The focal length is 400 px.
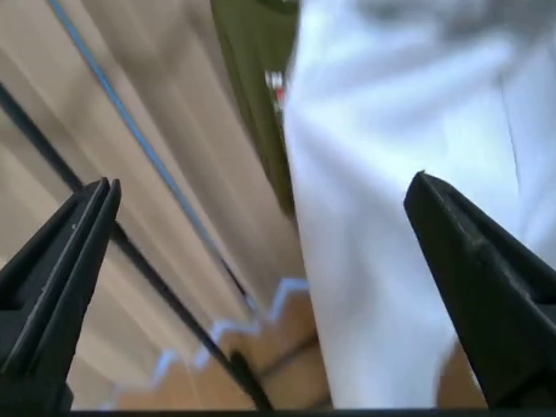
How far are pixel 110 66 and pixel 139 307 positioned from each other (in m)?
0.624

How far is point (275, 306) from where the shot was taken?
1.239m

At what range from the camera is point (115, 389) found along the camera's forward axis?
115.5 centimetres

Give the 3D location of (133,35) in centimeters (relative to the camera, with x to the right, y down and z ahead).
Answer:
(-25.1, -30.1, 65.5)

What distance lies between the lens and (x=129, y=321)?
3.385 feet

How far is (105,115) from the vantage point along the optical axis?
70.1 centimetres

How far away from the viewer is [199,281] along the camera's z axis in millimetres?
1026

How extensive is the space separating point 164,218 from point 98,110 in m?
0.287

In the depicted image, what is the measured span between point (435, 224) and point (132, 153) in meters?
0.696

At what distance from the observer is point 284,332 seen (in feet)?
3.905

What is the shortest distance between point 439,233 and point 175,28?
2.143ft

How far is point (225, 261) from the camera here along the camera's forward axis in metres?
1.019

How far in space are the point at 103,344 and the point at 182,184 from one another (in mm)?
540

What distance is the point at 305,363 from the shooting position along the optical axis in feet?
3.689

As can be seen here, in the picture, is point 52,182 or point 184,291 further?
point 184,291

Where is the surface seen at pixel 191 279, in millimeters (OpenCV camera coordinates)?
(-229, 187, 1016)

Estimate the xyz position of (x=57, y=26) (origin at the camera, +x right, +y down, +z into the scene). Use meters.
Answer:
(-0.355, -0.295, 0.591)

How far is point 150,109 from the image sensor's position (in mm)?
736

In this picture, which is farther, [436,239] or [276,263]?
[276,263]

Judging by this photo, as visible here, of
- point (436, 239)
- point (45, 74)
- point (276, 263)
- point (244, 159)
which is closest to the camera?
point (436, 239)

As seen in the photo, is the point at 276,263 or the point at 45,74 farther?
the point at 276,263

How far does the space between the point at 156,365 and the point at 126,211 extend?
1.925 ft

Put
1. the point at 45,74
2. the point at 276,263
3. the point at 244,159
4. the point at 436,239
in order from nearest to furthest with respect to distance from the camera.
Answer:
the point at 436,239 < the point at 45,74 < the point at 244,159 < the point at 276,263
